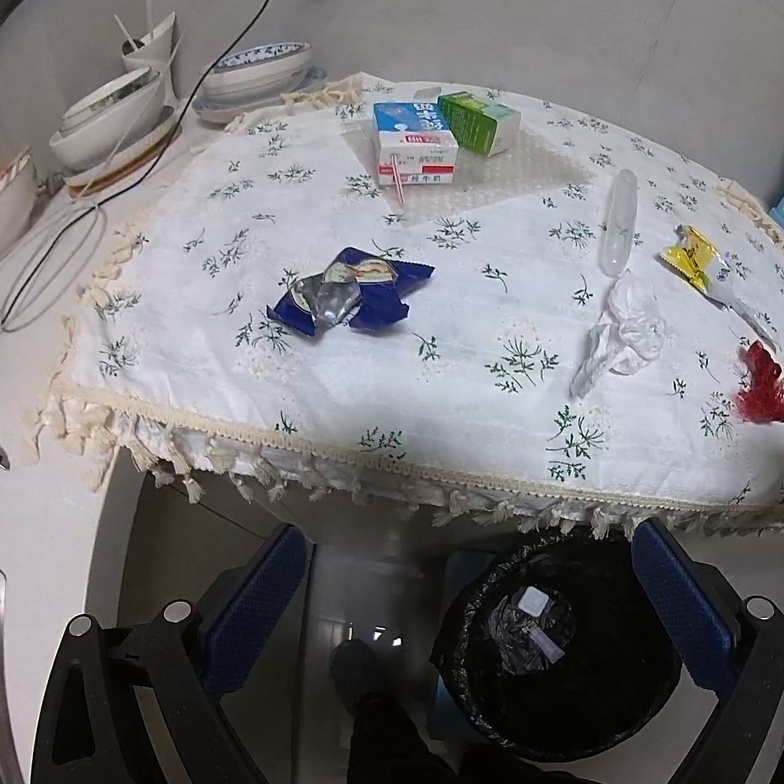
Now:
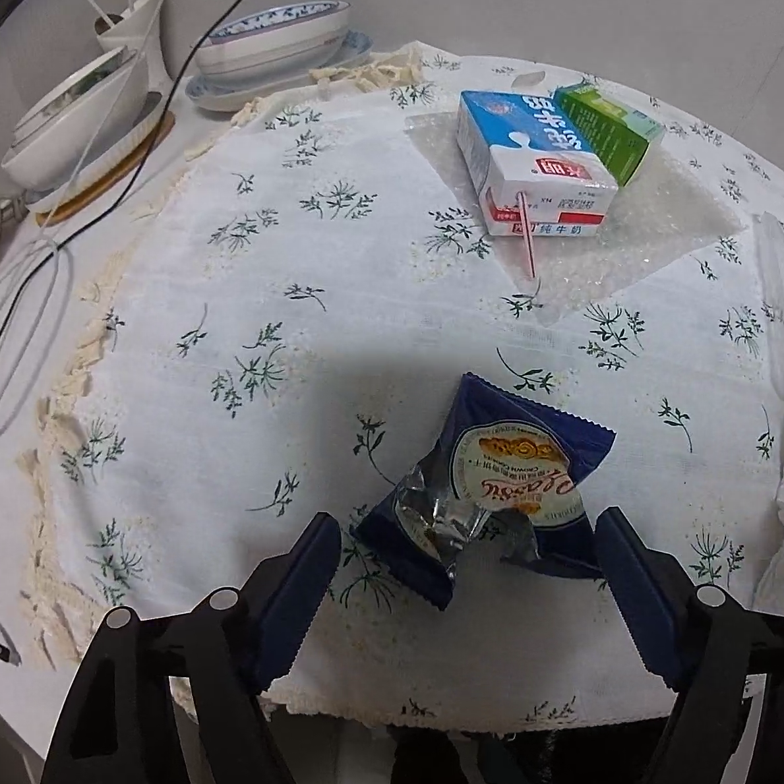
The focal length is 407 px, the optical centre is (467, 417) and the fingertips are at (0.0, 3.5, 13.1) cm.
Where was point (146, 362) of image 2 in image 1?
[161, 257]
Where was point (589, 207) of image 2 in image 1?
[440, 161]
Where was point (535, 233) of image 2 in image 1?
[408, 181]
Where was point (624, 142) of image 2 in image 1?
[483, 124]
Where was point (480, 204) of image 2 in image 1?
[376, 168]
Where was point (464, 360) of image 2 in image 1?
[350, 243]
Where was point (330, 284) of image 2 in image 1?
[279, 212]
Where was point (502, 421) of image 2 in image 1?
[362, 261]
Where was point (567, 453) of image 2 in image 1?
[396, 273]
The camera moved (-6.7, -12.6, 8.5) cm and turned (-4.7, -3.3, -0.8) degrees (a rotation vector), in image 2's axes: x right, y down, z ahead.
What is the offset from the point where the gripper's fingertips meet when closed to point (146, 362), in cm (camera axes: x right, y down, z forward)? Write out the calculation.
In image 1: (161, 257)
Lens distortion: too large to triangulate
Estimated depth ≈ 16.0 cm
Right of the camera ≈ -16.6 cm
Down from the camera ≈ -2.8 cm
Offset = (right, down, depth) − fingertips = (-16.6, -2.8, 16.0) − (0.0, 3.5, 13.1) = (-16.6, -6.3, 2.9) cm
Between the fingers? no
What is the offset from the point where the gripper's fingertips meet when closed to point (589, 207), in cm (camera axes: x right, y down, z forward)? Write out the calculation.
In image 1: (440, 161)
Lens distortion: too large to triangulate
Estimated depth ≈ 18.8 cm
Right of the camera ≈ 6.5 cm
Down from the camera ≈ -11.2 cm
Offset = (right, down, depth) − fingertips = (6.5, -11.2, 18.8) − (0.0, 3.5, 13.1) = (6.5, -14.7, 5.7) cm
Between the fingers? no
